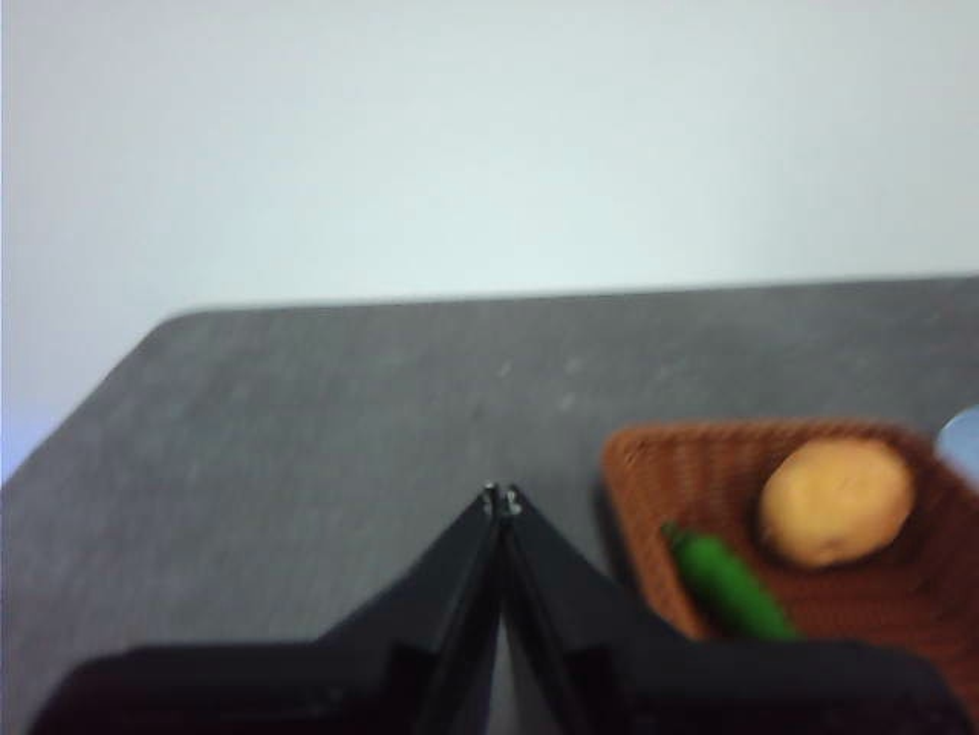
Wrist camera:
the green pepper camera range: 34.1 centimeters
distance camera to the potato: 35.9 centimeters
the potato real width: 8.0 centimeters
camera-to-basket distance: 42.7 centimeters
